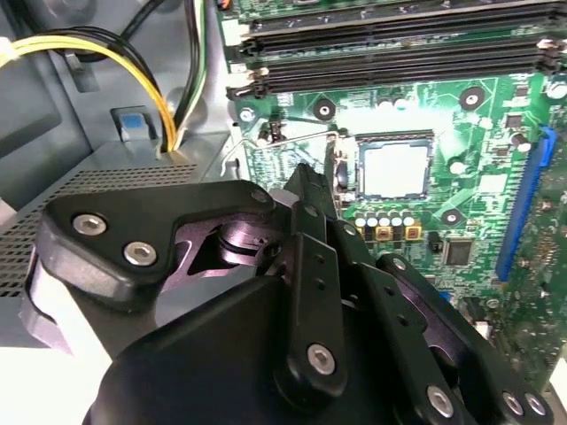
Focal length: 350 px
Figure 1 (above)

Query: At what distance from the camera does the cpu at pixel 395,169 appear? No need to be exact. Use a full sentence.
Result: In this image, the depth of the cpu at pixel 395,169 is roughly 0.20 m.
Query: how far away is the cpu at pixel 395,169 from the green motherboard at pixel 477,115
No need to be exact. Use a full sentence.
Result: The straight-line distance between the green motherboard at pixel 477,115 and the cpu at pixel 395,169 is 0.05 m.
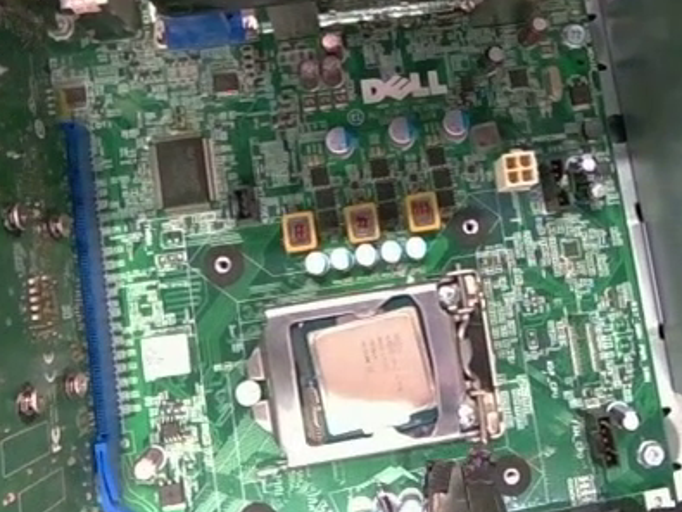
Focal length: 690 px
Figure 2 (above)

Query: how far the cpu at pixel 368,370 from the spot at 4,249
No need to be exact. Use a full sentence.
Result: The Euclidean distance from the cpu at pixel 368,370 to the spot at 4,249 measures 0.10 m.
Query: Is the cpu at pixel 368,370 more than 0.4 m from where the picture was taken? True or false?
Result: False
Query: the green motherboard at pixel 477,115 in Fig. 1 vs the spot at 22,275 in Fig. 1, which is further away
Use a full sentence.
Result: Between the green motherboard at pixel 477,115 in Fig. 1 and the spot at 22,275 in Fig. 1, the greater distance from the camera belongs to the green motherboard at pixel 477,115 in Fig. 1.
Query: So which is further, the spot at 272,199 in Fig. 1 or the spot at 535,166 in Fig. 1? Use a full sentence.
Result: Comparing the spot at 272,199 in Fig. 1 with the spot at 535,166 in Fig. 1, the object at greater depth is the spot at 535,166 in Fig. 1.
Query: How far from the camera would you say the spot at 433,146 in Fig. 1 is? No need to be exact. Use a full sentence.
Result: Measured from the camera, the spot at 433,146 in Fig. 1 is 0.19 m away.
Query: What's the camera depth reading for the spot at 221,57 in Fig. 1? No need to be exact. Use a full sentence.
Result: The depth of the spot at 221,57 in Fig. 1 is 0.19 m.
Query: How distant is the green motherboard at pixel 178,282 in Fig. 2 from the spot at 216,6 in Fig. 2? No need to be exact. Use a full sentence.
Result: The actual distance between the spot at 216,6 in Fig. 2 and the green motherboard at pixel 178,282 in Fig. 2 is close to 0.09 m.
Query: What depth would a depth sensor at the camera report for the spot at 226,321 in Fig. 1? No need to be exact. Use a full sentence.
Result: The camera is separated from the spot at 226,321 in Fig. 1 by 0.07 m.
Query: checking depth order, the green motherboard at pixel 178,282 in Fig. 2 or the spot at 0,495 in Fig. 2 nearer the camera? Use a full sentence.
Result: Of the spot at 0,495 in Fig. 2 and the green motherboard at pixel 178,282 in Fig. 2, the one nearer the lens is the spot at 0,495 in Fig. 2.
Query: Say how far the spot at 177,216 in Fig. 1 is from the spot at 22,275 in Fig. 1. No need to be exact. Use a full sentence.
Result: A straight line from the spot at 177,216 in Fig. 1 to the spot at 22,275 in Fig. 1 would be 0.08 m long.
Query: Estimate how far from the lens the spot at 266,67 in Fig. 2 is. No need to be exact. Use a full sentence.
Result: The distance from the camera to the spot at 266,67 in Fig. 2 is 0.21 m.
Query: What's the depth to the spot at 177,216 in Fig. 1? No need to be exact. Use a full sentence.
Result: Measured from the camera, the spot at 177,216 in Fig. 1 is 0.09 m away.
